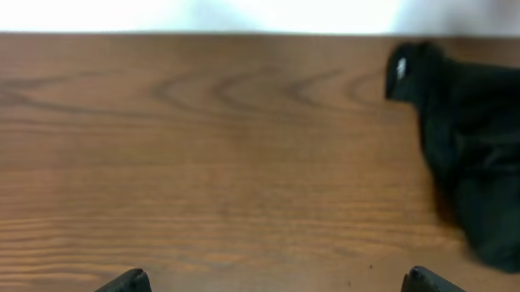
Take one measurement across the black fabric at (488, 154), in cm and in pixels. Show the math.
Physical size ~ 28.4 cm
Endpoints: (488, 65), (488, 263)
Apparent size = 263 - 65 = 198 px
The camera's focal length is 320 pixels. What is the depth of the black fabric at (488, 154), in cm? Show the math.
Distance from the camera = focal length * physical size / apparent size = 320 * 28.4 / 198 = 45.9 cm
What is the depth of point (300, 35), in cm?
51.9
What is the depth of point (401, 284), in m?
0.44
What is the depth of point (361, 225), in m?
0.46
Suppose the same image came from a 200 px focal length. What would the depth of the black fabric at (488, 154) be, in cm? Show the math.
Distance from the camera = focal length * physical size / apparent size = 200 * 28.4 / 198 = 28.7 cm
